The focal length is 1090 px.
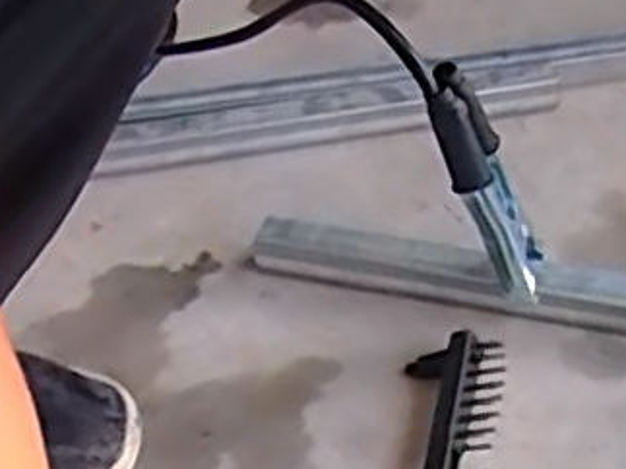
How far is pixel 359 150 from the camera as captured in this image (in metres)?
0.76

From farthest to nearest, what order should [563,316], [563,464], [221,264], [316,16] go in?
[316,16], [221,264], [563,316], [563,464]

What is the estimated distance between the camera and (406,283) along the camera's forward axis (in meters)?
0.65

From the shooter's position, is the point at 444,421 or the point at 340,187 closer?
the point at 444,421

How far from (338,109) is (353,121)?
14 millimetres

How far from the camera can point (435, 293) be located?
648 millimetres

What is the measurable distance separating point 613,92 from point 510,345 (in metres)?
0.26

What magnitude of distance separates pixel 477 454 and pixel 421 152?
24.6cm

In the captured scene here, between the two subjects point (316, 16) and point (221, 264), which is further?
point (316, 16)

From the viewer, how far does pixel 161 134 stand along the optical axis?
2.551 ft

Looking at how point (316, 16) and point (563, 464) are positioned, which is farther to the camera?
point (316, 16)

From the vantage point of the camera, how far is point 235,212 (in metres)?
0.76

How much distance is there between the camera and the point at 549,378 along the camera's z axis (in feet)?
1.97

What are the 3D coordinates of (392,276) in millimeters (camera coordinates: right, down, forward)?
(48, 25, 655)

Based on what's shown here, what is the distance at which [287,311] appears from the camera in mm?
668

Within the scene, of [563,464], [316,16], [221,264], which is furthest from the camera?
[316,16]

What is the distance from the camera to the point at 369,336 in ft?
2.12

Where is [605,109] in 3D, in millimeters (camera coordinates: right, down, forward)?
(208, -89, 760)

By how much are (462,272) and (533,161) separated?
150 millimetres

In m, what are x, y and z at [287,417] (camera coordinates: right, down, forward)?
(-0.013, 0.100, 0.615)

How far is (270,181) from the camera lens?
2.492ft

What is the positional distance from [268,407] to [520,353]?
14.3 centimetres

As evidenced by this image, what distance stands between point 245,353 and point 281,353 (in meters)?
0.02
